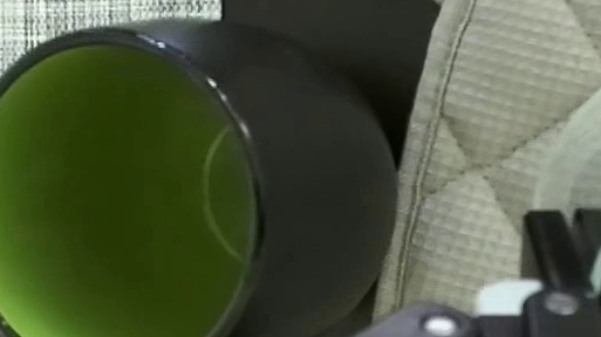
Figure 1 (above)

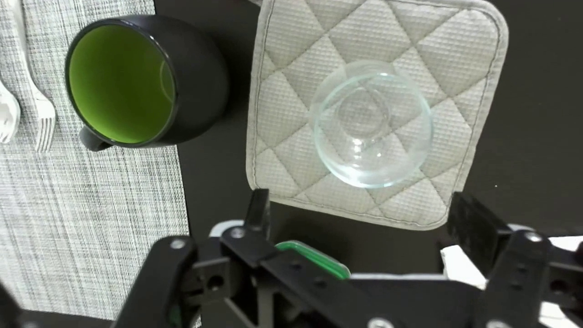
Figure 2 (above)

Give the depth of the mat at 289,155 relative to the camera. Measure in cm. The mat at 289,155 is at a depth of 32.8 centimeters.
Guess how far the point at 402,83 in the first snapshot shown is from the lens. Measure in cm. The distance from the camera to the point at 402,83 in the first snapshot shown is 29.2 centimeters.
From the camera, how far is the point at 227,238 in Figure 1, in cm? The point at 227,238 in Figure 1 sits 31.2 centimeters from the camera.
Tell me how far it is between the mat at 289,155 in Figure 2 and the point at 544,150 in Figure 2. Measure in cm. The estimated distance from the point at 544,150 in Figure 2 to the mat at 289,155 in Figure 2 is 22.5 centimeters.
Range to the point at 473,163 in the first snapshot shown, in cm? The distance between the lens and the point at 473,163 in the first snapshot shown is 27.8 centimeters.
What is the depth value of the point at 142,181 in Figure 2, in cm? Relative to the camera, the point at 142,181 in Figure 2 sits at a depth of 37.9 centimeters.
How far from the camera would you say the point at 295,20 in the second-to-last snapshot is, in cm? From where the picture was taken, the point at 295,20 in the second-to-last snapshot is about 30.9 centimeters away.
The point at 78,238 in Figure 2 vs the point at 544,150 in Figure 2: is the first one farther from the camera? Yes
